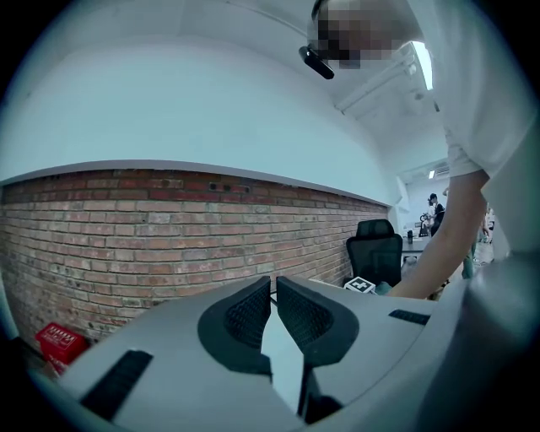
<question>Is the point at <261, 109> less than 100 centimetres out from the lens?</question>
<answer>yes</answer>
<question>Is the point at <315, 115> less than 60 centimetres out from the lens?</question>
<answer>no</answer>
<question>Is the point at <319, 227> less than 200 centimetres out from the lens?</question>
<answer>yes</answer>
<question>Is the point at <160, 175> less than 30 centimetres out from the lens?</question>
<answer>no</answer>
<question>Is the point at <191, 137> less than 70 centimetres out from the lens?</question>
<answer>yes</answer>
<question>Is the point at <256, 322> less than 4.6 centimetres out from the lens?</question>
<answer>no</answer>
